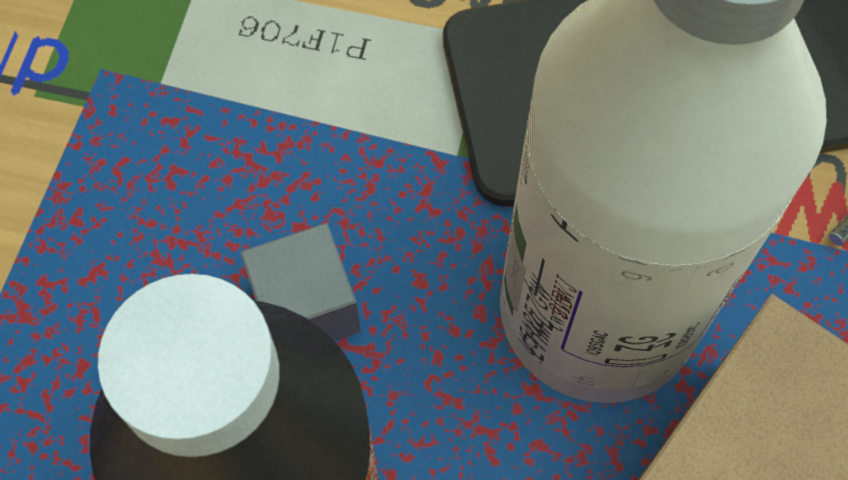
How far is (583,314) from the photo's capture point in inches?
12.36

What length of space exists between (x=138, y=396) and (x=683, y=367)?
8.70 inches

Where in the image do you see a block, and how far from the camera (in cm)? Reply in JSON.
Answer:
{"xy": [305, 279], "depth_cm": 36.3}

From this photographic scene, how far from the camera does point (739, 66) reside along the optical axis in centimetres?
23.0

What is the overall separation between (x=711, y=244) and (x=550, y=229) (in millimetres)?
42

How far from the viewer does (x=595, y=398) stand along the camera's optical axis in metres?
0.374

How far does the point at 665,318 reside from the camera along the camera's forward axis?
306 mm

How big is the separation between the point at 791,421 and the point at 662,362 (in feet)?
0.156

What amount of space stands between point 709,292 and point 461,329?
0.109m

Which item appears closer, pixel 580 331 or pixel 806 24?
pixel 580 331

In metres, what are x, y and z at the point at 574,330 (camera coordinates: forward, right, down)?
(0.327, 0.041, 0.025)

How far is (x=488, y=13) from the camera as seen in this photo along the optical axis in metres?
0.426

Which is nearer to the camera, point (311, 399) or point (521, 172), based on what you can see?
point (311, 399)

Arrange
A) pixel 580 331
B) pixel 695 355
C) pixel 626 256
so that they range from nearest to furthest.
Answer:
pixel 626 256 → pixel 580 331 → pixel 695 355

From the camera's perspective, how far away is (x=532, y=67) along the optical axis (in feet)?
1.368

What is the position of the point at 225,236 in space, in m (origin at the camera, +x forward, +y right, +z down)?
(0.400, -0.066, -0.001)

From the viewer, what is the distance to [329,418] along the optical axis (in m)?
0.241

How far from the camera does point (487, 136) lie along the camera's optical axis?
0.406 m
